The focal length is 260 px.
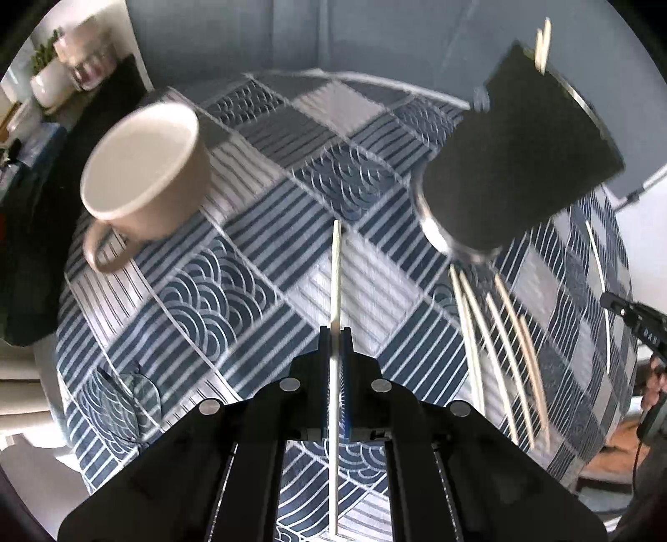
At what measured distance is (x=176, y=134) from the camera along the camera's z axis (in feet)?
0.444

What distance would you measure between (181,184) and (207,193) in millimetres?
44

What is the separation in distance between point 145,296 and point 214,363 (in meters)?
0.072

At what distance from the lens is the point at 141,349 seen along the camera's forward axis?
139 mm

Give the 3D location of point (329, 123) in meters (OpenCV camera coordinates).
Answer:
(-0.002, -0.152, 0.227)

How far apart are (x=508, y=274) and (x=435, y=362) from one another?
0.129 m

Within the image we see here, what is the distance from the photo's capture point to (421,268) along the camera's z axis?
19.7 cm

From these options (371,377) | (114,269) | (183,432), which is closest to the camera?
(183,432)

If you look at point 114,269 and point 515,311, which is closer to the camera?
point 114,269

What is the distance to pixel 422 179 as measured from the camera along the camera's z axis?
0.209m

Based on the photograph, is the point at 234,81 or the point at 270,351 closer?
the point at 270,351

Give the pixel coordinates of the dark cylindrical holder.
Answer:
[517, 166]

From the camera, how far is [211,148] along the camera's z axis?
0.195 metres

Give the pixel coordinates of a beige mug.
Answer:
(146, 166)

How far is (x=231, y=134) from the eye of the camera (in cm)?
20.3

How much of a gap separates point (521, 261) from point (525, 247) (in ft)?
0.081

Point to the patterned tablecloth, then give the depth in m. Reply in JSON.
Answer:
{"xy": [267, 233], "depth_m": 0.181}

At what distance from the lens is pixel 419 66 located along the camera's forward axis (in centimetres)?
22.3

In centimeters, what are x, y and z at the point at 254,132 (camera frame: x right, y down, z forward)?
(-7.2, -13.4, 20.8)

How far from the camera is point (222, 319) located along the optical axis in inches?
6.22
